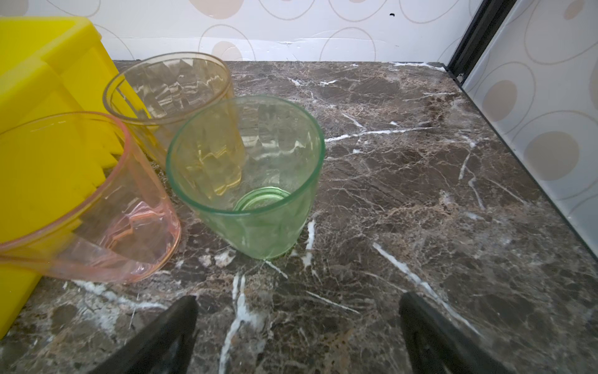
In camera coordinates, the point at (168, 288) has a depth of 16 cm.
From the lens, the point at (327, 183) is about 21 cm away.
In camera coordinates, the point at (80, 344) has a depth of 14 cm.
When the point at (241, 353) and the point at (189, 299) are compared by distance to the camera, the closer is the point at (189, 299).
